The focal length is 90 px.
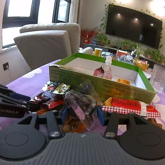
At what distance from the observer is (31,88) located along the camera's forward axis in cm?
25.0

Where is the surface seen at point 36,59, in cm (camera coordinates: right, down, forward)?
(-42.4, -21.6, 78.6)

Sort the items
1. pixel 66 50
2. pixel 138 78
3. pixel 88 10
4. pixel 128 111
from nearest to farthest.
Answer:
pixel 128 111
pixel 138 78
pixel 66 50
pixel 88 10

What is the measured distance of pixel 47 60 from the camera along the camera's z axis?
2.490ft

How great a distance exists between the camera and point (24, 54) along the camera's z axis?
77.5 cm

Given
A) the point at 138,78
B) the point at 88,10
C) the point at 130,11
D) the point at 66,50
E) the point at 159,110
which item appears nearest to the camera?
the point at 159,110

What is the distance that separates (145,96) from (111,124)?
16.8cm

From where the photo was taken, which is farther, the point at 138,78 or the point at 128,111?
the point at 138,78

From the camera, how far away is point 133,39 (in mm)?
2060

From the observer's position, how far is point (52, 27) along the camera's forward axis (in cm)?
59.9

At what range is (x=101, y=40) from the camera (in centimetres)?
226.7

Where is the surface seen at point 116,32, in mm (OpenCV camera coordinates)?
(895, -1340, 2130)

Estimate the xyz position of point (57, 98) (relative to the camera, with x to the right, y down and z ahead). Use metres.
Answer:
(-0.044, 0.029, 0.162)

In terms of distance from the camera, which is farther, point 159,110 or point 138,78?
point 138,78

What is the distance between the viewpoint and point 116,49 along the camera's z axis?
7.340 ft

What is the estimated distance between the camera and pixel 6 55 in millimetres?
834

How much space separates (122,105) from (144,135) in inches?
3.69

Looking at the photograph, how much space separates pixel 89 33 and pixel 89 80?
2.49 m

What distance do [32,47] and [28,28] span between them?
0.631 ft

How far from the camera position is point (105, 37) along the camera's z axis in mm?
2208

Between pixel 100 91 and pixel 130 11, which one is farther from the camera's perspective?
pixel 130 11

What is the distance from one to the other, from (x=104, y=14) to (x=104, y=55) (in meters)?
1.80

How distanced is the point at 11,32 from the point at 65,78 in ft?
4.37
